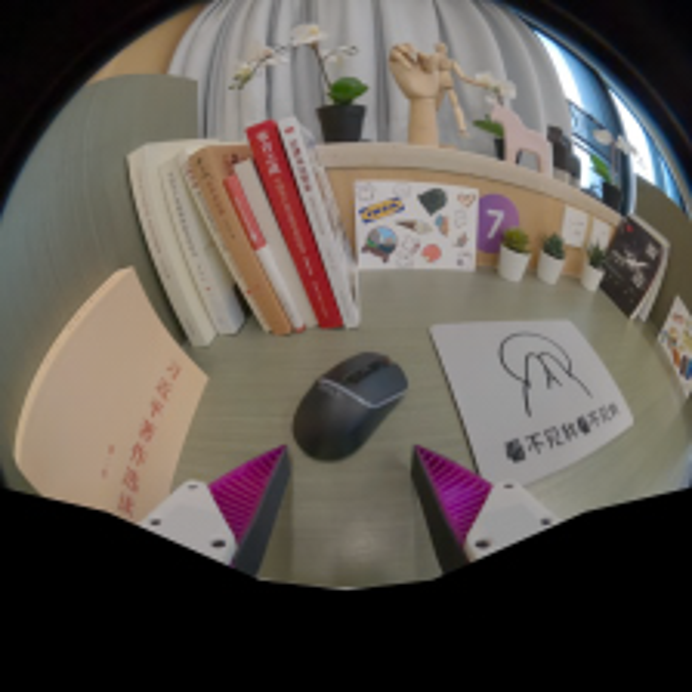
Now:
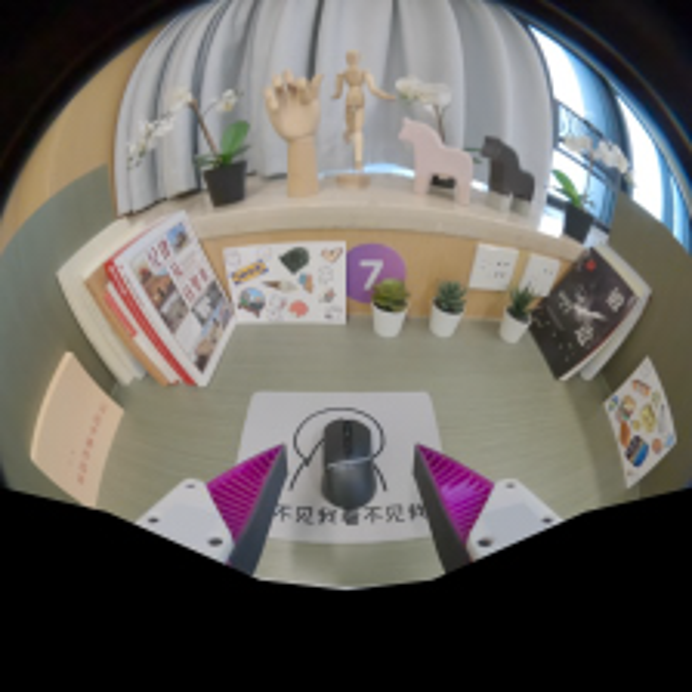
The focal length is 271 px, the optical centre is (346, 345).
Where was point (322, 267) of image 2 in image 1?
[458, 211]
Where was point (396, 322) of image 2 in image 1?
[521, 267]
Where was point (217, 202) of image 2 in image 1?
[333, 139]
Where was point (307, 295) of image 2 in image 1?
[442, 238]
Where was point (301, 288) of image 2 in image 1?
[436, 231]
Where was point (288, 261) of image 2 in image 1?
[427, 201]
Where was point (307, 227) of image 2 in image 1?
[446, 169]
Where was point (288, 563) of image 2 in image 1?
[560, 498]
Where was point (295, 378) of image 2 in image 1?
[462, 312]
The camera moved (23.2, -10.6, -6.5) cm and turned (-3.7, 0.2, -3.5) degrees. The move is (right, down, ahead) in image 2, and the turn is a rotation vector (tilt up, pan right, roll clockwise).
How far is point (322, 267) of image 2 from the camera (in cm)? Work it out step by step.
In image 1: (458, 211)
Lens distortion: too large to triangulate
Depth ~ 42.5 cm
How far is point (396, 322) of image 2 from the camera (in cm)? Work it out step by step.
In image 1: (521, 267)
Lens distortion: too large to triangulate
Depth ~ 43.5 cm
